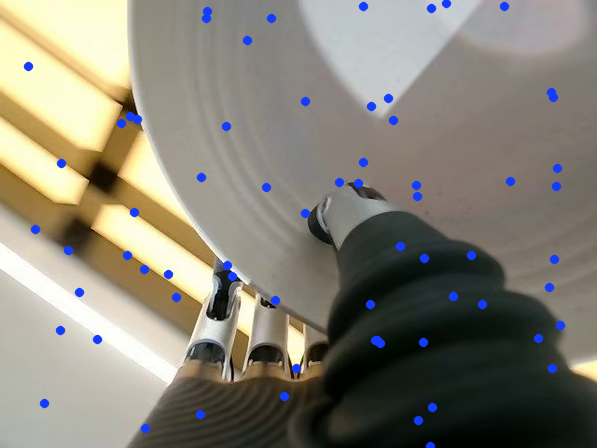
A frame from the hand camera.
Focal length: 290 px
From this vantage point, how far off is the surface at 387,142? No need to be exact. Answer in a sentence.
That's 14 centimeters.
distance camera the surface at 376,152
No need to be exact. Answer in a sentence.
I'd estimate 14 centimeters.
